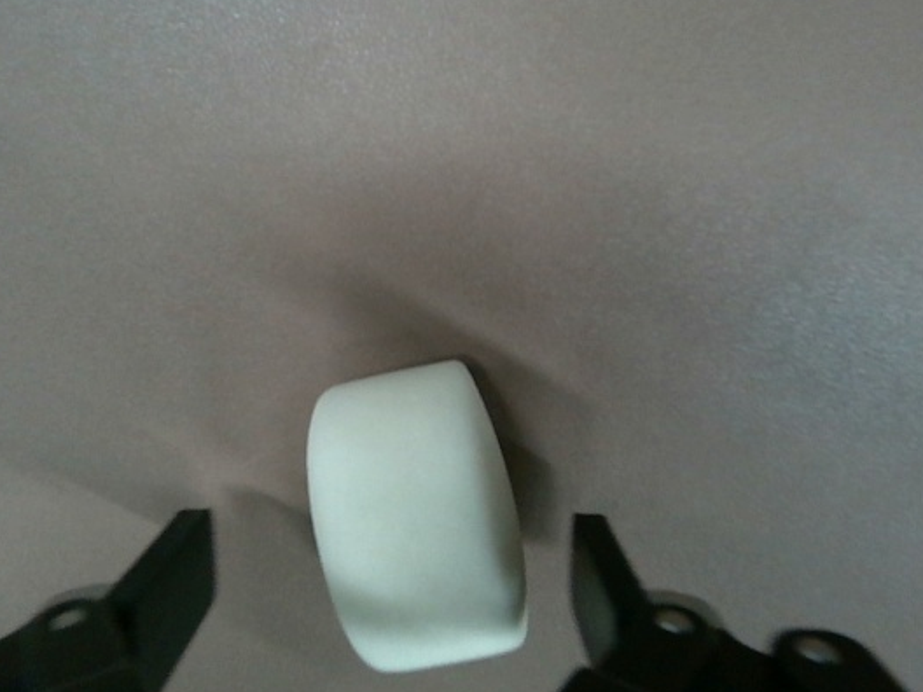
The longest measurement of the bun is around 5.6 centimeters.
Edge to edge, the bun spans 3.8 centimeters.
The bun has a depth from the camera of 12.1 centimeters.
